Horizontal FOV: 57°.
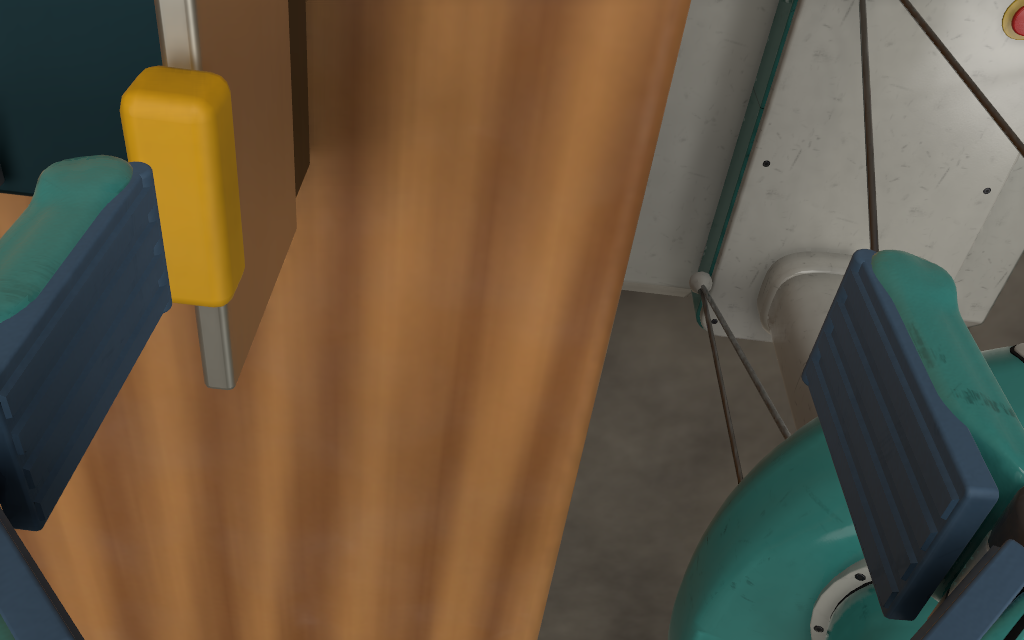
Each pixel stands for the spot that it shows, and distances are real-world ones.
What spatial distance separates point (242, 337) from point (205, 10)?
88 millimetres

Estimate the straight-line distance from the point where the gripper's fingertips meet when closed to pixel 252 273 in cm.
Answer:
12.5

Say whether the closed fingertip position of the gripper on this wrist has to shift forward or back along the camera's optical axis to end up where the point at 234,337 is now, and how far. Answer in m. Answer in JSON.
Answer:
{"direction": "forward", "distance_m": 0.096}

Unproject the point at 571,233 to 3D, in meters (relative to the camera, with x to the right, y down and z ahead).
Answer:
(0.022, -0.032, 0.347)

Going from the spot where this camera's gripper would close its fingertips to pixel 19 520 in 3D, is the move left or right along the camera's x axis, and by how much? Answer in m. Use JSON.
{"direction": "left", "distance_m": 0.054}

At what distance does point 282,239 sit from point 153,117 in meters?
0.103

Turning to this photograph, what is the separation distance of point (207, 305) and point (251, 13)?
0.068 metres

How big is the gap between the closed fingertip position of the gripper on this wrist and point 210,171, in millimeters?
75

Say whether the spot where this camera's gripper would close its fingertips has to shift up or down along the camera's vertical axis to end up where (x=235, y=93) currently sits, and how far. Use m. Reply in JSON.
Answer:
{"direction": "up", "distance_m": 0.043}

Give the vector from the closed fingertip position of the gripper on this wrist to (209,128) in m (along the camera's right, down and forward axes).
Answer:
(-0.055, -0.029, 0.039)

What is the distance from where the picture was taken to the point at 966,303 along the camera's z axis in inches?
49.30

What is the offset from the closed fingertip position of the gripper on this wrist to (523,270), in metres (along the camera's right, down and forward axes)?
(0.006, -0.012, 0.223)

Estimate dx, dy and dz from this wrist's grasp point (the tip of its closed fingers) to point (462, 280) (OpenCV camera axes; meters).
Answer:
(-0.017, -0.008, 0.227)

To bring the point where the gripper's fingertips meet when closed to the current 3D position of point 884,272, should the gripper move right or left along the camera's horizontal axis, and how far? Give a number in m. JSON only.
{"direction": "right", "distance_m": 0.051}

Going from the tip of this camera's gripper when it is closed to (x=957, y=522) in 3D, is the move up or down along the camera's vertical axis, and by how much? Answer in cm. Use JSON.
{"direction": "down", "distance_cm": 2.9}

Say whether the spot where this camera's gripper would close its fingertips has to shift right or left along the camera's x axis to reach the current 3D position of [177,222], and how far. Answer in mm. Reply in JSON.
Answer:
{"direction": "left", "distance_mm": 65}

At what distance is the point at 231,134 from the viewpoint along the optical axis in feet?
0.614

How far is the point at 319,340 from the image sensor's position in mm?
386

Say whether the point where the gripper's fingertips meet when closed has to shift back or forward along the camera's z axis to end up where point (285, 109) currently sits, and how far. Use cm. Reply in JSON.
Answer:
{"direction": "forward", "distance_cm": 12.3}

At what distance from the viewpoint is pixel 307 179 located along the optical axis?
1.106 ft
